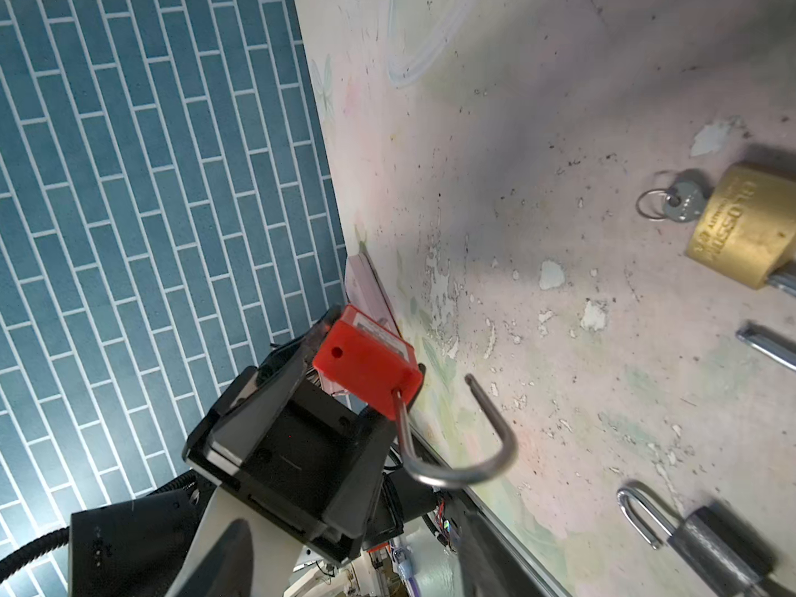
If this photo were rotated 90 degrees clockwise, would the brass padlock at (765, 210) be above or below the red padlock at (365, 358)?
below
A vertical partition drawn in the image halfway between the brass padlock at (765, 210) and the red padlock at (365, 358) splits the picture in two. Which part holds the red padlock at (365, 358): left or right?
left
